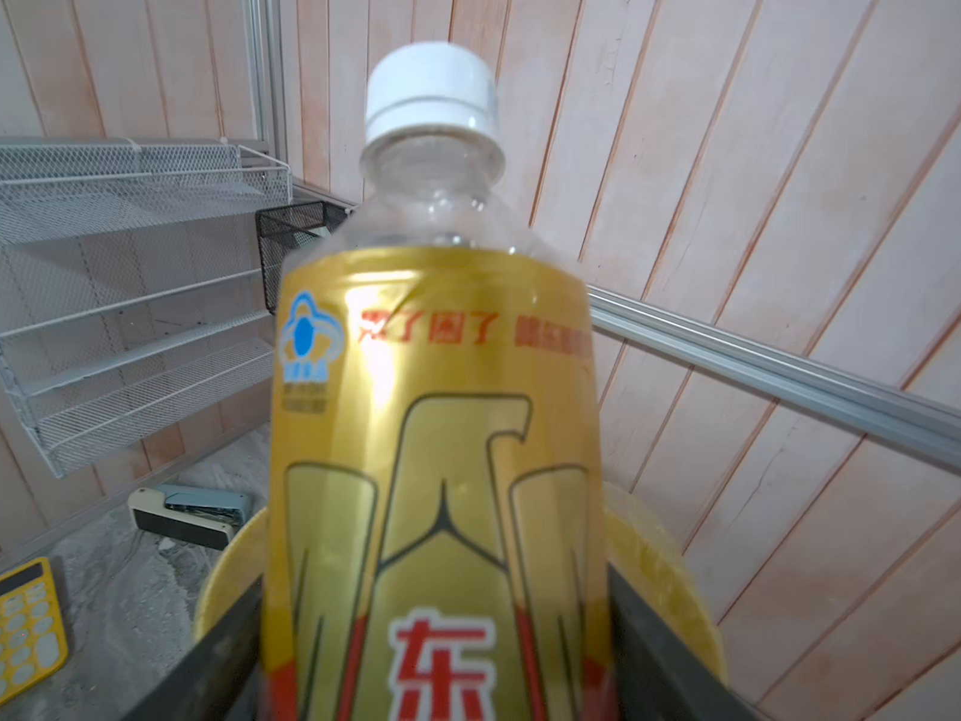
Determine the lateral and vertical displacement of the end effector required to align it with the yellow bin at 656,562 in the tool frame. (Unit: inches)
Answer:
5.7 inches right and 5.5 inches down
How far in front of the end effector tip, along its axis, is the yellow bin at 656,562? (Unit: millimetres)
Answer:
111 millimetres
